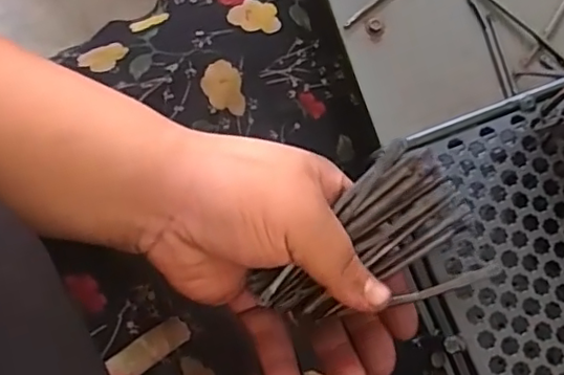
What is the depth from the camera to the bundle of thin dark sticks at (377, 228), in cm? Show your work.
Edge pixels: (251, 293), (463, 200)
Physical size parallel to the image plane ~ 10.6 cm
Size in pixels = sqrt((463 - 251)**2 + (293 - 200)**2) = 232 px
Focal length ~ 620 px
Distance = focal length * physical size / size in pixels = 620 * 10.6 / 232 = 28.3 cm
